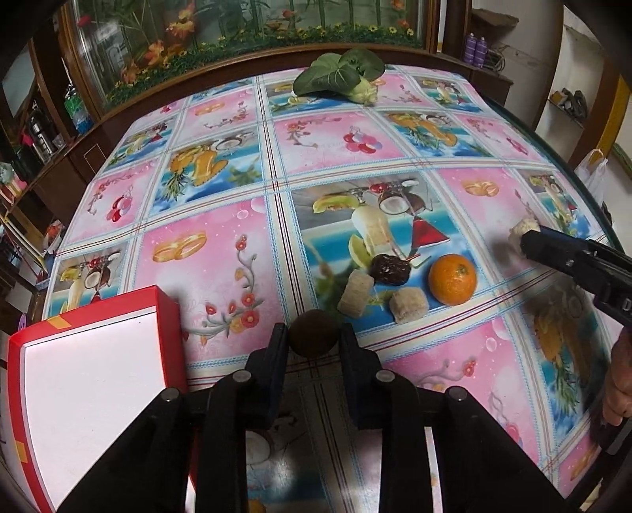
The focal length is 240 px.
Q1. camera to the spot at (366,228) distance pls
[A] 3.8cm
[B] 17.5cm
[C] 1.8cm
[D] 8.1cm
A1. B

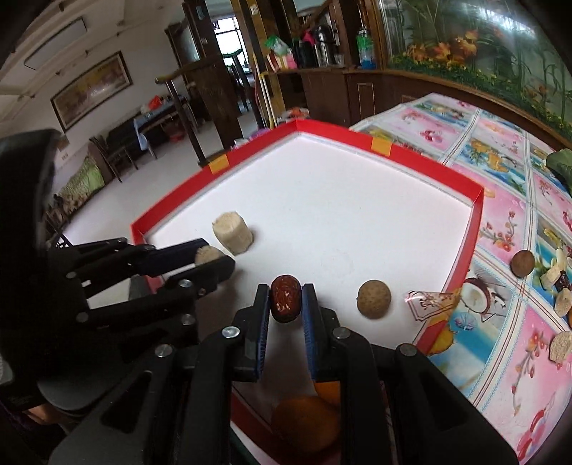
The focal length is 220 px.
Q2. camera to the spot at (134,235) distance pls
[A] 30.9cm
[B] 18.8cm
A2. B

